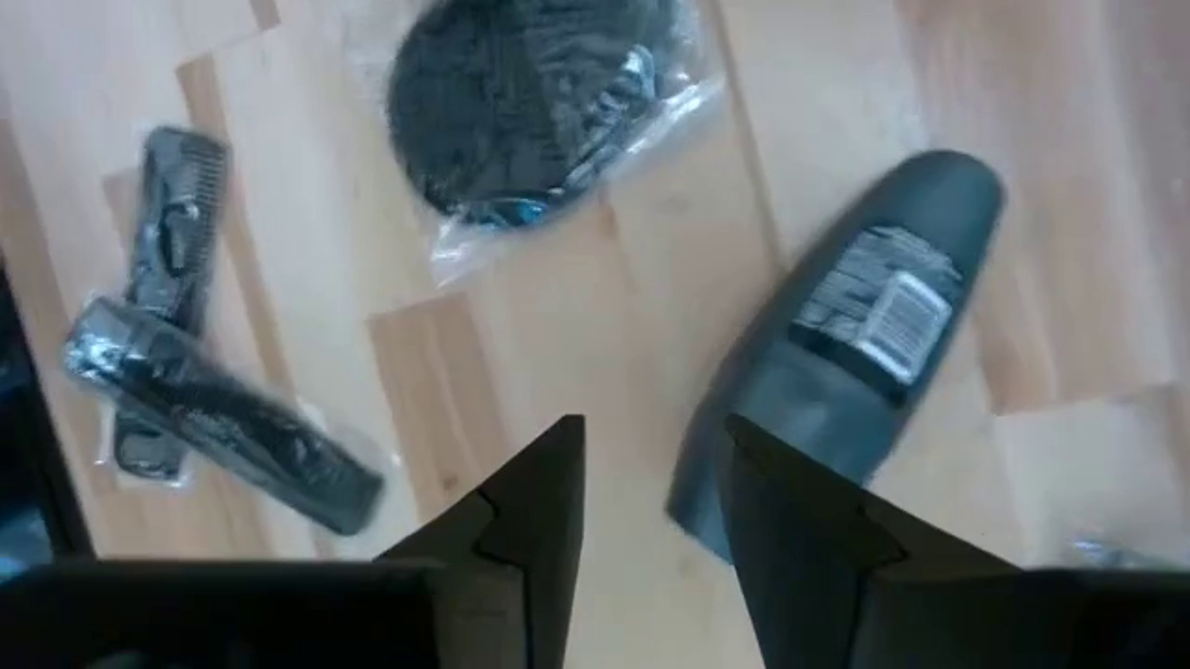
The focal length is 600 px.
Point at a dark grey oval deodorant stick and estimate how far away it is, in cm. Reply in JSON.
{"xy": [828, 370], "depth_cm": 13.4}
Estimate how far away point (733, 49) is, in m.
0.166
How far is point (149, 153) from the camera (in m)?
0.206
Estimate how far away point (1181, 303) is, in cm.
15.1
